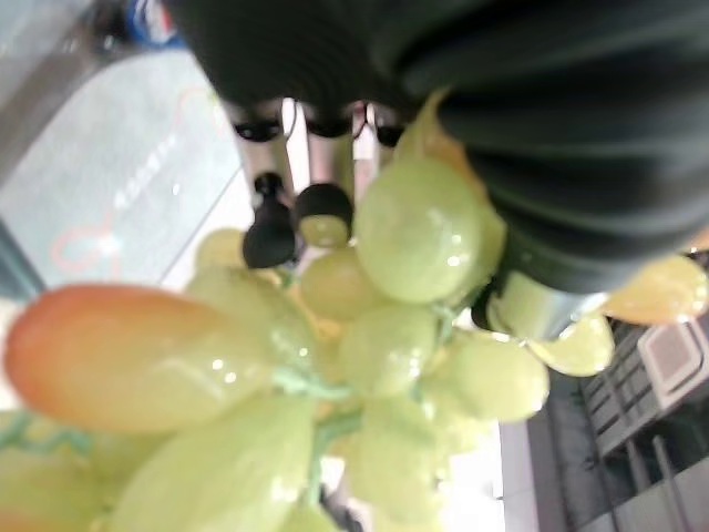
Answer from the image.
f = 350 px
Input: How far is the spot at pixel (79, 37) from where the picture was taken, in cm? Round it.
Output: 41 centimetres
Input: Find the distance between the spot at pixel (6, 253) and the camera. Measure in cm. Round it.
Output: 39 centimetres
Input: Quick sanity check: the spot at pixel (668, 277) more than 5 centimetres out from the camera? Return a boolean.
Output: true
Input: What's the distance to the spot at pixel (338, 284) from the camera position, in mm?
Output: 91 millimetres
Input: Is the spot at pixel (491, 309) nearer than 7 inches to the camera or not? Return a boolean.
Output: true
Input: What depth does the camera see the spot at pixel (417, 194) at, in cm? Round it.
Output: 7 centimetres
